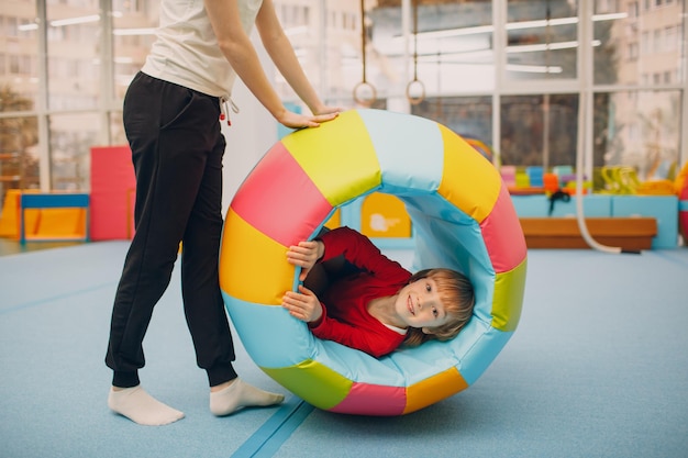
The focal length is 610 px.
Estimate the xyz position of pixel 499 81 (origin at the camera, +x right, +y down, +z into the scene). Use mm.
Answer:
(1910, -1809, 7477)

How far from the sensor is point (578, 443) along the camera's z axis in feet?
5.14

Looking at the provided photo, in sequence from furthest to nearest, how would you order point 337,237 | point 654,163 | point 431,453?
point 654,163, point 337,237, point 431,453

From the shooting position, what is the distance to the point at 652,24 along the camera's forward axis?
7191 mm

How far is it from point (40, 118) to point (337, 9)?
4604 mm

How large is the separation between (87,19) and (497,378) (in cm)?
858

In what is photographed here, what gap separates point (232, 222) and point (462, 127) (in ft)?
21.2

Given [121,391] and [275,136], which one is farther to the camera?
[275,136]

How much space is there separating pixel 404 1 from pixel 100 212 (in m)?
4.57

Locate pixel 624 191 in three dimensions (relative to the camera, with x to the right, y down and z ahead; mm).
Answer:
(2895, -385, 6277)

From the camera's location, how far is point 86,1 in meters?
8.72

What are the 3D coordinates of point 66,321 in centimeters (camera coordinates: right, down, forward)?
(-135, 45, 295)

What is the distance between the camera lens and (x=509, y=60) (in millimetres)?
7559

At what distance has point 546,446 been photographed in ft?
5.08

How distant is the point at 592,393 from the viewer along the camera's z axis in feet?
6.37

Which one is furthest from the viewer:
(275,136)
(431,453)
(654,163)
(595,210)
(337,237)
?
(654,163)

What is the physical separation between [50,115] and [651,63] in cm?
812

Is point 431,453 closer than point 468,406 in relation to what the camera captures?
Yes

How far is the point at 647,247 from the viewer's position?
18.8 feet

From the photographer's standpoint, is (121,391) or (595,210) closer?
(121,391)

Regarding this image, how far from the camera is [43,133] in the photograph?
891cm

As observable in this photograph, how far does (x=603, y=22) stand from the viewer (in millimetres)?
7340

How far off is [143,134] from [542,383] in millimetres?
1490
